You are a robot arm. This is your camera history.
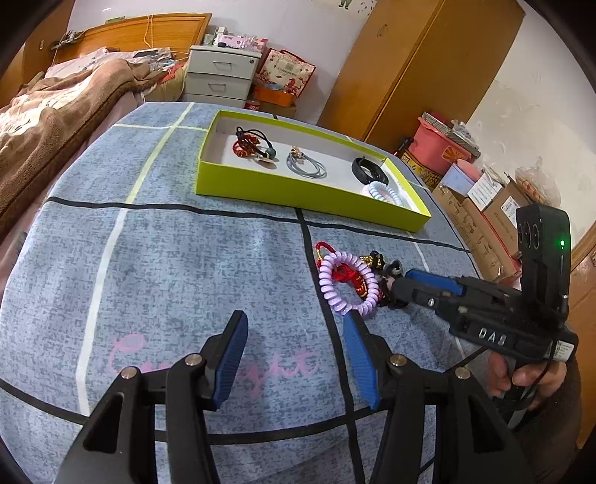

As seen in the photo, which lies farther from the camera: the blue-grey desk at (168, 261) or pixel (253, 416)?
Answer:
blue-grey desk at (168, 261)
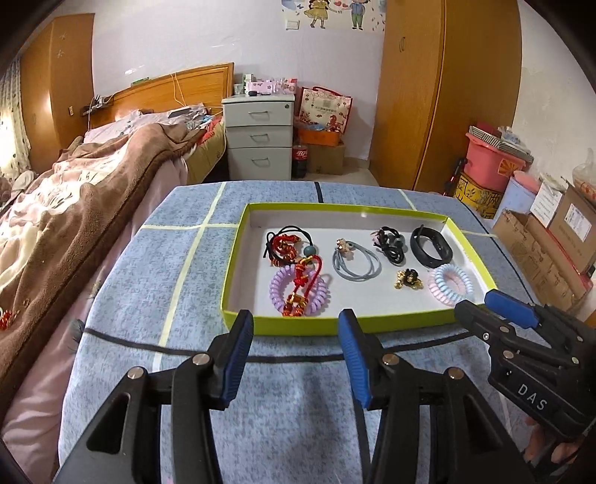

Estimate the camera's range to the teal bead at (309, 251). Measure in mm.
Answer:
232
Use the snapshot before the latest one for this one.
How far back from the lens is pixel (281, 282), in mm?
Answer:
160
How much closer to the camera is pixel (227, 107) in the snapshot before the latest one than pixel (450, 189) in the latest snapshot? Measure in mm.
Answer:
590
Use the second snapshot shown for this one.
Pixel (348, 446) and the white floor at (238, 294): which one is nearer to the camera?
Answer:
pixel (348, 446)
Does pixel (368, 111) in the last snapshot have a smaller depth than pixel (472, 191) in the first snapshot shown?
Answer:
No
